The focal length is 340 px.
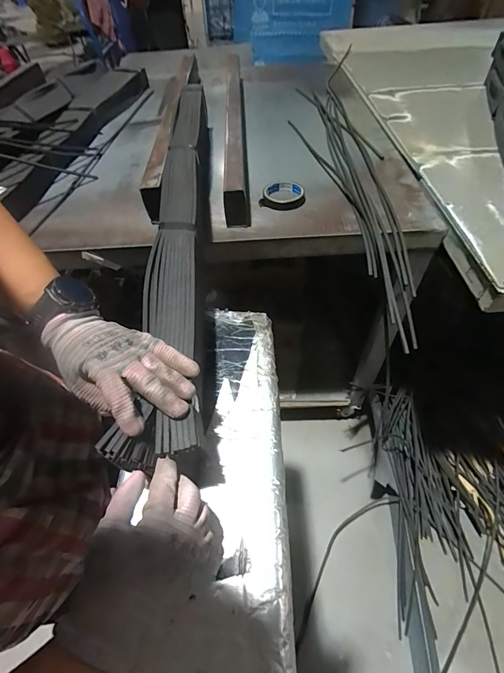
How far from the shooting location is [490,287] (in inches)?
21.70

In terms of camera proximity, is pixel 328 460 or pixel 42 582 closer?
pixel 42 582

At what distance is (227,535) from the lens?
14.03 inches

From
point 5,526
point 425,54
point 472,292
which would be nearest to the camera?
point 5,526

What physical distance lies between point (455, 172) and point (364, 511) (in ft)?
3.235

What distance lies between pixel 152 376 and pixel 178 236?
24.2 cm

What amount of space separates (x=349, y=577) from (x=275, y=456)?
805 millimetres

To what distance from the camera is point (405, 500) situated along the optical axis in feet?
3.494

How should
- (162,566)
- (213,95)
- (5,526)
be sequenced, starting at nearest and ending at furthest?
1. (162,566)
2. (5,526)
3. (213,95)

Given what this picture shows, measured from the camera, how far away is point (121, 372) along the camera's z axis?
0.316 meters

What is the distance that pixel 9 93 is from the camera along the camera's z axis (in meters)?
1.137

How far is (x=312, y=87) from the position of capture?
3.536 feet

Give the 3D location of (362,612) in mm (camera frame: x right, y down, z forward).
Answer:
(297, 740, 901)

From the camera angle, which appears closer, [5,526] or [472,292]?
[5,526]

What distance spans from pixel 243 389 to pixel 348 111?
0.965m

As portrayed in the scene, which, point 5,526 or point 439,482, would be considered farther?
point 439,482

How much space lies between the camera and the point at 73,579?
547 millimetres

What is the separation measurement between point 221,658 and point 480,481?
1.066 meters

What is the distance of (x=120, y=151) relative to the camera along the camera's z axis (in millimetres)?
889

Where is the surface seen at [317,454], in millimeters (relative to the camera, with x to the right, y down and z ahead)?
(233, 419, 1192)

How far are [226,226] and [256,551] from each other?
55.8 centimetres

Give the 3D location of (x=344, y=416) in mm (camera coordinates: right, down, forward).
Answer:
(347, 301, 1259)

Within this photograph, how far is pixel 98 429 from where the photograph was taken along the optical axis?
2.253ft
